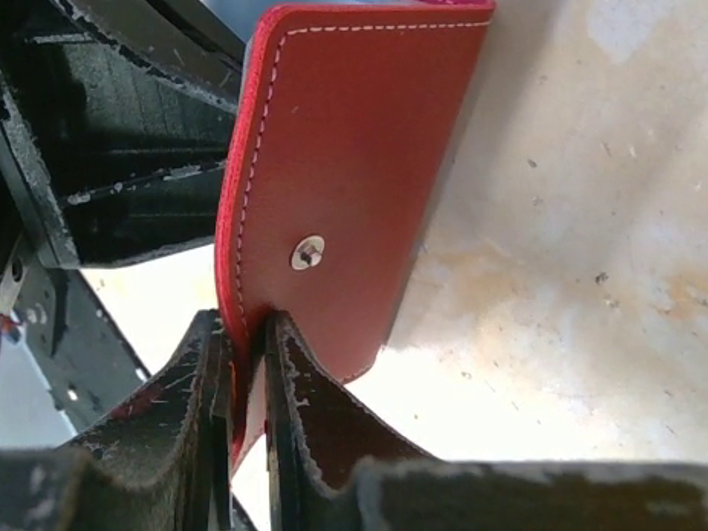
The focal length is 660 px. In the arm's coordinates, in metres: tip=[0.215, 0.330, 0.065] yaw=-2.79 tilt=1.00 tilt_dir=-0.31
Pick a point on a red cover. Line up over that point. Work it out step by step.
Red cover: pixel (360, 71)
Going straight down, the gripper lands at: (388, 274)
Error right in the picture ≈ 0.025 m (as if seen from straight overhead; perspective puts the point's pixel left of the landing spot)
Error up in the picture ≈ 0.057 m
Picture right, in the arm's axes = (cos(yaw), sin(yaw)) = (cos(-2.79), sin(-2.79)) = (-0.939, -0.344)
Picture up, in the arm's axes = (-sin(yaw), cos(yaw)) = (0.344, -0.939)
Move = error right * picture right + error up * picture up = 0.025 * (-0.939, -0.344) + 0.057 * (0.344, -0.939) = (-0.004, -0.062) m
Target = tip + move = (0.215, 0.330) + (-0.004, -0.062) = (0.211, 0.268) m
Length of the move = sqrt((-0.004)^2 + (-0.062)^2) = 0.062 m
Lined up before the move (within 0.02 m)? 0.062 >= 0.02, so no
